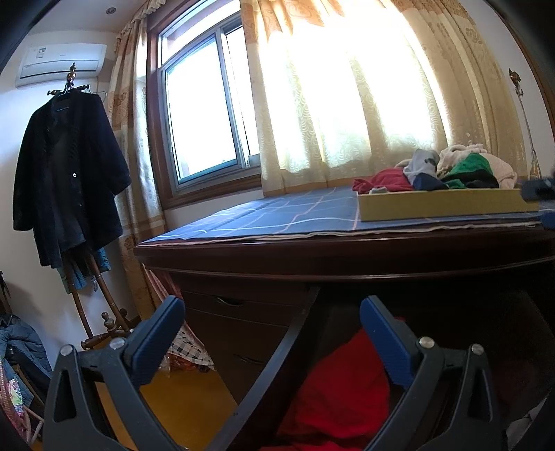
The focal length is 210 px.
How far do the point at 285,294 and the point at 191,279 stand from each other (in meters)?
0.20

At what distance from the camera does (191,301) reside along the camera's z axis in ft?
1.41

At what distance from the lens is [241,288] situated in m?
0.34

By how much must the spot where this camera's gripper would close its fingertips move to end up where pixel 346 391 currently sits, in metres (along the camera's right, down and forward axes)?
(0.061, 0.091, 0.000)

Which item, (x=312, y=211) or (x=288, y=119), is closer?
(x=312, y=211)

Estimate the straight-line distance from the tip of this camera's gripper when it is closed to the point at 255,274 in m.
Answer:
0.15

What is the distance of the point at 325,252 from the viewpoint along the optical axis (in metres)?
0.22

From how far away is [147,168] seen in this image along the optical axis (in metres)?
1.13

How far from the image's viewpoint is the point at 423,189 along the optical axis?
192 mm

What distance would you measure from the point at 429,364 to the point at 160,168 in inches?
59.40

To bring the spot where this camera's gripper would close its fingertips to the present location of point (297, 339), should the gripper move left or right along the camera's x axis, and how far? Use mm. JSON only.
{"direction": "right", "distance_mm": 25}

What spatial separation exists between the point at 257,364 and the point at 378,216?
387mm

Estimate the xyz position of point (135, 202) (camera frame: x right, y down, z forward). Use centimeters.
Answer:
(-87.2, -22.6, 115.1)

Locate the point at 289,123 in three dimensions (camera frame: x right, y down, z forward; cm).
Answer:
(7.0, -43.0, 72.0)

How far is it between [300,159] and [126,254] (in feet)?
3.92

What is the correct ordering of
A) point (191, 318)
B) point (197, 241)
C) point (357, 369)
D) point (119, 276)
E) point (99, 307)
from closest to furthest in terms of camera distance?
point (357, 369) < point (197, 241) < point (191, 318) < point (99, 307) < point (119, 276)

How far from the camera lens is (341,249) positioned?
0.682 ft

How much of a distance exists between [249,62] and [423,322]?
1013 millimetres

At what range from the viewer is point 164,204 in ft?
4.20

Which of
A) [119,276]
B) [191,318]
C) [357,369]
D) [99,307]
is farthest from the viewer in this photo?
[119,276]

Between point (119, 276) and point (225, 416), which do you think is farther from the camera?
point (119, 276)

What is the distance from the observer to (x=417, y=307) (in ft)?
0.87

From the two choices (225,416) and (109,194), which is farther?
(109,194)

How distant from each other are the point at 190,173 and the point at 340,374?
133.1cm

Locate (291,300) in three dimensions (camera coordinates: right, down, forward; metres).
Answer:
(0.030, 0.095, 0.308)

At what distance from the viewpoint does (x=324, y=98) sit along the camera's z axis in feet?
2.06

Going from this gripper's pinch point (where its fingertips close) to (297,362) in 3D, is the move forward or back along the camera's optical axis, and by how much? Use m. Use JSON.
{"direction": "forward", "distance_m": 0.046}
